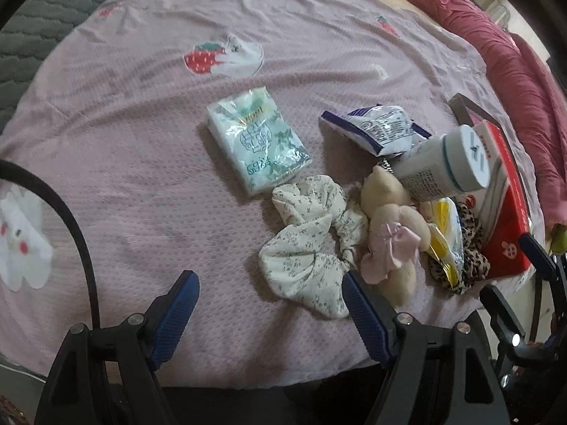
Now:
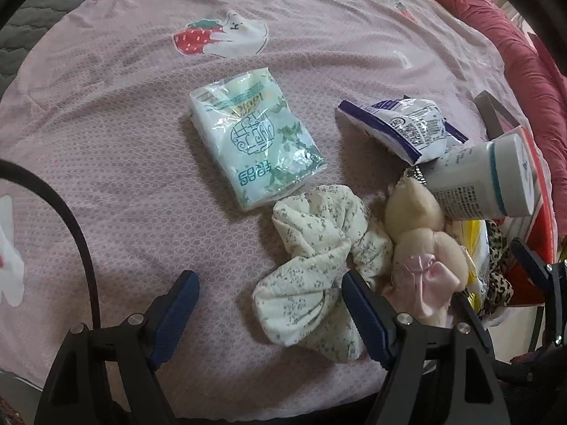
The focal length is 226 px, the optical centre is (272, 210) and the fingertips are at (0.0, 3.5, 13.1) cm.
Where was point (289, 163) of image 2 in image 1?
[283, 159]
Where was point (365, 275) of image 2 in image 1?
[347, 244]
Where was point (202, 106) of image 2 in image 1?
[217, 117]
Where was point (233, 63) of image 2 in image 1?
[238, 83]
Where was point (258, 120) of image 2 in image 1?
[259, 127]
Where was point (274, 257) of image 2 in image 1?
[274, 230]
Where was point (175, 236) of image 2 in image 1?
[196, 215]
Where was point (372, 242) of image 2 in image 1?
[350, 218]
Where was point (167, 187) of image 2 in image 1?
[189, 179]
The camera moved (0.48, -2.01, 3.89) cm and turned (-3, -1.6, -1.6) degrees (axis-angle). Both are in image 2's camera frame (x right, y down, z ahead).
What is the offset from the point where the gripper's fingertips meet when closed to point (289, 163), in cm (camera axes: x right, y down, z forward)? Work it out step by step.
Match in image 1: (283, 159)
Lens distortion: too large to triangulate
Depth ≈ 12.0 cm
Right of the camera = (x - centre x) × depth / focal length = (289 - 272) × 12.0 / 226 = 0.9 cm
Down from the camera = (y - centre y) × depth / focal length = (163 - 210) × 12.0 / 226 = -2.5 cm
From the fingertips = (right, down, depth) - fingertips = (0.9, -2.5, 12.0) - (0.0, 3.5, 13.1) = (0.9, -6.0, -1.1) cm
Is that point where the fingertips would close? no
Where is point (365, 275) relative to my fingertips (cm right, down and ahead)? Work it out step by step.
Match in image 1: (347, 244)
Lens distortion: too large to triangulate
Depth ≈ 12.2 cm
Right of the camera ≈ 5.5 cm
Down from the camera ≈ 3.8 cm
From the fingertips = (right, down, depth) - fingertips = (5.5, 3.8, 12.2) - (0.0, 3.5, 13.1) = (5.5, 0.3, -0.9) cm
Is that point where the fingertips would close? no
